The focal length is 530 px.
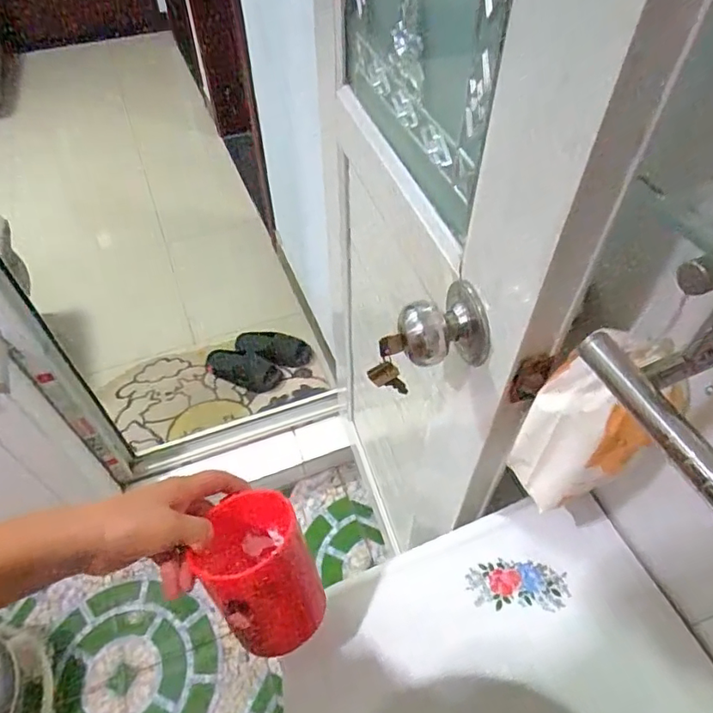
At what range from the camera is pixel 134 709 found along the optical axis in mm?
1051

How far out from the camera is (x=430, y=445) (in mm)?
1253

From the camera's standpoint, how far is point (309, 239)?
1435mm

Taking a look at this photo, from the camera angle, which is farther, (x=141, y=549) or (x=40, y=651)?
(x=40, y=651)

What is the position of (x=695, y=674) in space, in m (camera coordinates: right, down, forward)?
(0.281, 0.264, 0.437)

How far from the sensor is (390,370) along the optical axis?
449 mm

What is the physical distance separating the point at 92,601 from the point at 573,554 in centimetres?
111.0

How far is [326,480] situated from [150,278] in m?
1.034

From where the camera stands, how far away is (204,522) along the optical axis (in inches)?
15.56

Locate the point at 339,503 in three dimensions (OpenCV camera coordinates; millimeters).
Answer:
(-42, 368, 1316)

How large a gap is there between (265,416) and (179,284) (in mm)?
762

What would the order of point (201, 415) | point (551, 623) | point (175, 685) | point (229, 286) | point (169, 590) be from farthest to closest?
point (229, 286) > point (201, 415) > point (169, 590) > point (175, 685) > point (551, 623)

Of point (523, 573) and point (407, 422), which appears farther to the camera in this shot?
point (407, 422)

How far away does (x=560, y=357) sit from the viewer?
38.0 cm

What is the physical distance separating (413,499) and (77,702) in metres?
0.808

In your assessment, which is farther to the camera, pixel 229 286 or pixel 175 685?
pixel 229 286

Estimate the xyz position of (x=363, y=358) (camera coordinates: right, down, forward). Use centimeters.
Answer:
(1.7, 0.5, 126.2)

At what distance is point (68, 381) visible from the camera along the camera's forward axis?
1014 millimetres

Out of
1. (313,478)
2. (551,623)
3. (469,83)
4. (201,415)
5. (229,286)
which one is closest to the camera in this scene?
(469,83)

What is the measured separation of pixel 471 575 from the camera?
505 millimetres

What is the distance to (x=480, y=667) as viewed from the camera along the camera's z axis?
477 millimetres

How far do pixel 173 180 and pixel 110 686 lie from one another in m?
1.361

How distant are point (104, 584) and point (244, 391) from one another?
625mm
